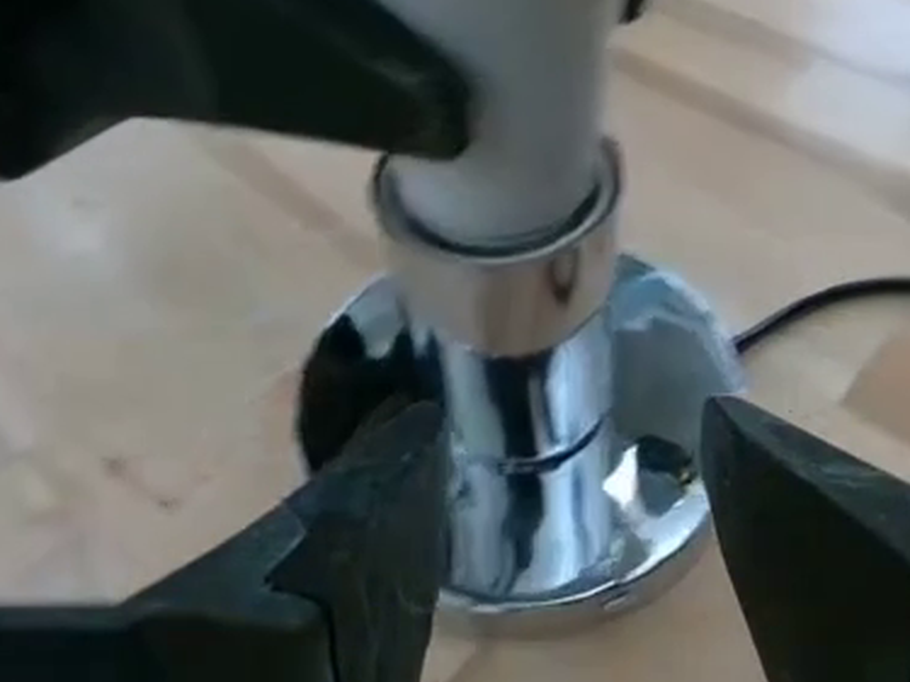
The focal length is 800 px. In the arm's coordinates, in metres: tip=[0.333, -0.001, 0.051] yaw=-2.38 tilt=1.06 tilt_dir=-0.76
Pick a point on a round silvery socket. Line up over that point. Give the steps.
Round silvery socket: at (515, 440)
Going straight down, the gripper lands at: (601, 587)
Gap right in the image ≈ -0.014 m
Gap up in the image ≈ 0.019 m
Image right, in the arm's axes = (cos(yaw), sin(yaw)) = (cos(-2.38), sin(-2.38)) = (-0.724, -0.690)
Image up, in the arm's axes = (-sin(yaw), cos(yaw)) = (0.690, -0.724)
Move = gap right * image right + gap up * image up = -0.014 * (-0.724, -0.690) + 0.019 * (0.690, -0.724) = (0.023, -0.004) m
New position = tip + move = (0.333, -0.001) + (0.023, -0.004) = (0.356, -0.005) m
Length of the move = sqrt(0.023^2 + (-0.004)^2) = 0.023 m
Already lined up (within 0.02 m)? 0.023 >= 0.02, so no
